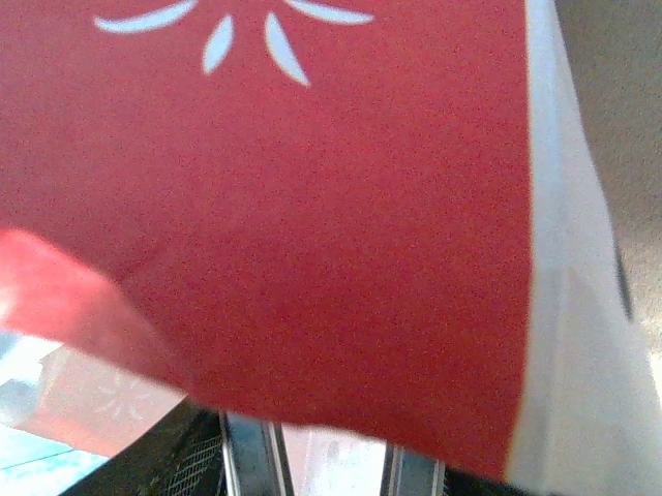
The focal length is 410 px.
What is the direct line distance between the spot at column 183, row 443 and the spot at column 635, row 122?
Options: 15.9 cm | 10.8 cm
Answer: 15.9 cm
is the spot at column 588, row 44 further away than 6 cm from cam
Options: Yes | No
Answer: Yes
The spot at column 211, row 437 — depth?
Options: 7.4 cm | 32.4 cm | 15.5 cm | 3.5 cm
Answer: 7.4 cm
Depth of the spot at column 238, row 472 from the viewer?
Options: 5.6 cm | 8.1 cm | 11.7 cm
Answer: 8.1 cm
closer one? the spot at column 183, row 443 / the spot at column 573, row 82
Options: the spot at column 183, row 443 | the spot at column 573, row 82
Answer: the spot at column 183, row 443
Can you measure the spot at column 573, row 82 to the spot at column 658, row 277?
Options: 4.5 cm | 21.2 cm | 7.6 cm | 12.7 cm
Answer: 7.6 cm
